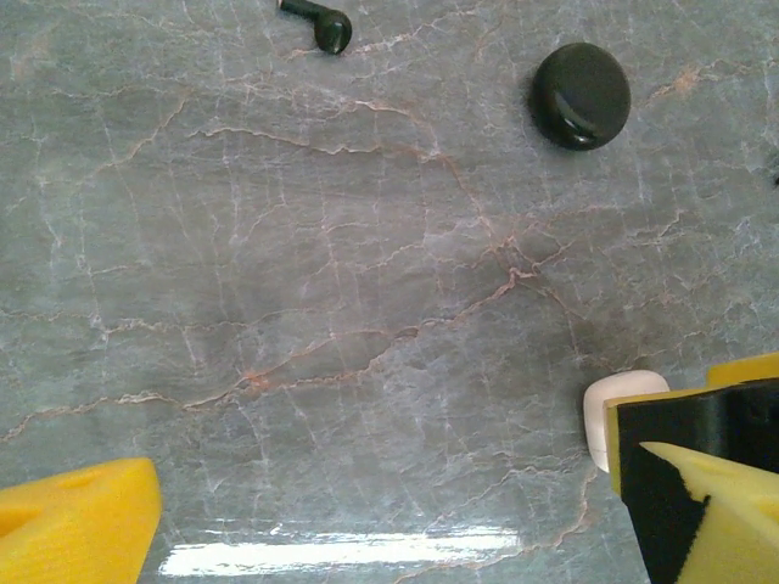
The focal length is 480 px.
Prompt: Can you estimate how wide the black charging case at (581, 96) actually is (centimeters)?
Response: around 4.9 centimeters

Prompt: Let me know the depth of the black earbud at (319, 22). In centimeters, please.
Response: around 19.6 centimeters

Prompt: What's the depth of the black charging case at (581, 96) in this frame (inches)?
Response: around 8.5 inches

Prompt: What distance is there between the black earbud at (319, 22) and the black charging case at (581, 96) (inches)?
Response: around 4.7 inches

